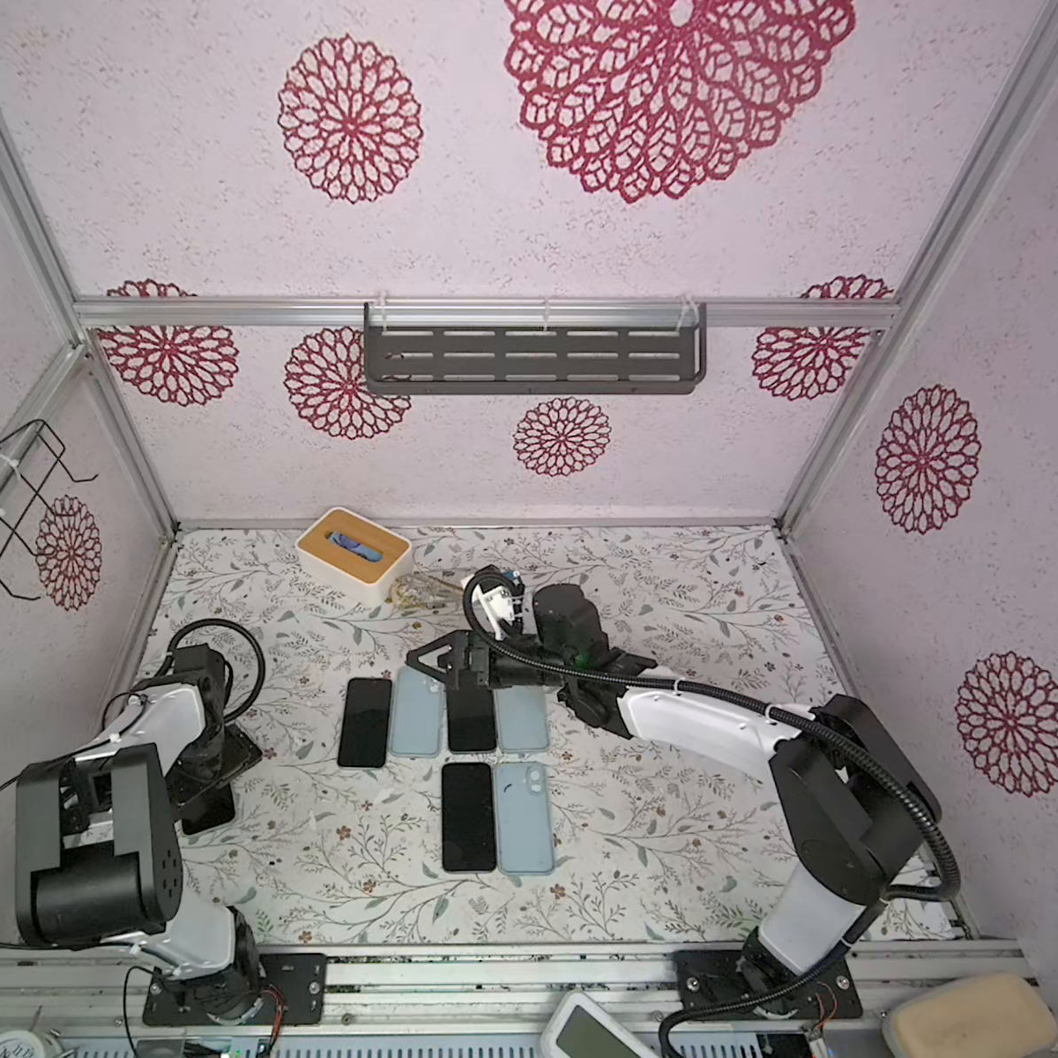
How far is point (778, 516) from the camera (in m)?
1.274
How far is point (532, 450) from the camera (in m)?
1.173
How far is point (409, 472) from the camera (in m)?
1.192
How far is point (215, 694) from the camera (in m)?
0.715
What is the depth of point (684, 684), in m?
0.603
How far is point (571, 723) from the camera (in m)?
0.978
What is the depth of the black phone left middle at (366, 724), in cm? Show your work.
Real span ≈ 13.6 cm
Edges: (360, 768), (372, 679)
Span in pixels = √((372 − 360)² + (768 − 679)²) = 90 px
Focal length ≈ 660 px
Depth = focal length × real span ÷ span in pixels = 660 × 13.6 ÷ 90 = 99.7 cm
